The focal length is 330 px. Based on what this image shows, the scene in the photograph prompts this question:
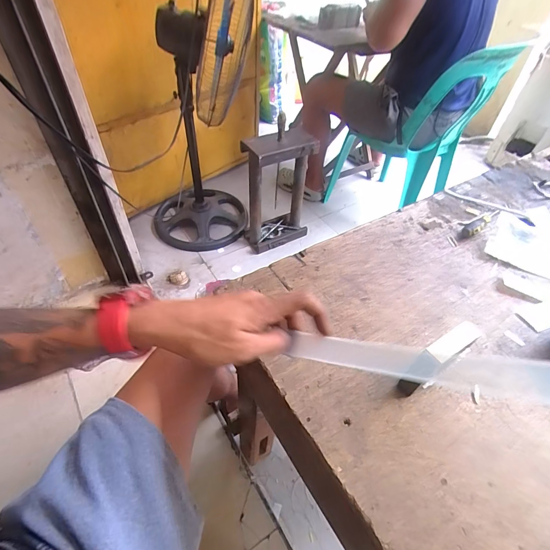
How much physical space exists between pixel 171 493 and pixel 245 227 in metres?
1.184

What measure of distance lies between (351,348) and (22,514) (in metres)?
0.398

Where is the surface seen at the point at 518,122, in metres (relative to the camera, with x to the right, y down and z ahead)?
(1.630, -1.024, 2.234)

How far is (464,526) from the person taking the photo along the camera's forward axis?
11.33 inches

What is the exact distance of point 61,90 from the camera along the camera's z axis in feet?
2.364

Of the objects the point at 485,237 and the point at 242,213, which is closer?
the point at 485,237

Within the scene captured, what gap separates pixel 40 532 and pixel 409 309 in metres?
0.488

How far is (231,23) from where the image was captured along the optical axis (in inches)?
34.45

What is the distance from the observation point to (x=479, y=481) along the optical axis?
0.311 meters

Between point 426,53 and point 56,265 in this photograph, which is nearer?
point 56,265

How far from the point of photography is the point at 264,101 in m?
2.141

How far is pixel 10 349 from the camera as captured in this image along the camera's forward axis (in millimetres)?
280

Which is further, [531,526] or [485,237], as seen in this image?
[485,237]

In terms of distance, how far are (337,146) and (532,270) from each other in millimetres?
1707

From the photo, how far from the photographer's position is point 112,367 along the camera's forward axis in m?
0.891

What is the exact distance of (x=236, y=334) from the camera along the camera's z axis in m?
0.281

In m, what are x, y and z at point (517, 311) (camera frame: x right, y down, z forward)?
(0.331, 0.050, 0.454)

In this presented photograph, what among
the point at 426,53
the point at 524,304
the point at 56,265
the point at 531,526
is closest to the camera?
the point at 531,526

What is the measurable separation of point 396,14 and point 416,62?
8.74 inches

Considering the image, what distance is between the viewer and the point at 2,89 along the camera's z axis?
0.643 m

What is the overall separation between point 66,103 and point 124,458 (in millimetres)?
740

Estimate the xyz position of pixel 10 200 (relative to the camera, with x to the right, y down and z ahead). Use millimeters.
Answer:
(-627, -177, 790)

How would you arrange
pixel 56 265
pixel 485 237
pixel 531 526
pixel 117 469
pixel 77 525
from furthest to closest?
pixel 56 265
pixel 485 237
pixel 117 469
pixel 77 525
pixel 531 526
